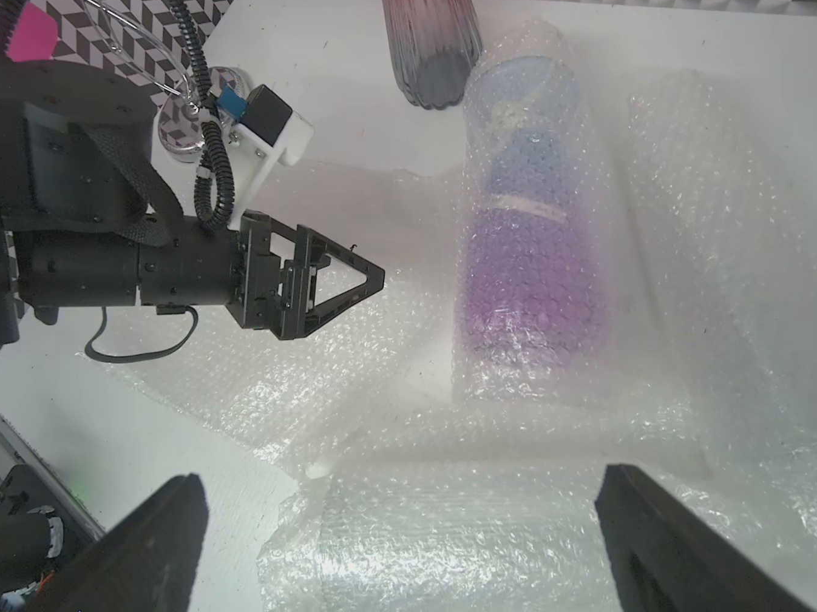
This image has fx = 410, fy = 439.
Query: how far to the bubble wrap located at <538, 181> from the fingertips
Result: 265 mm
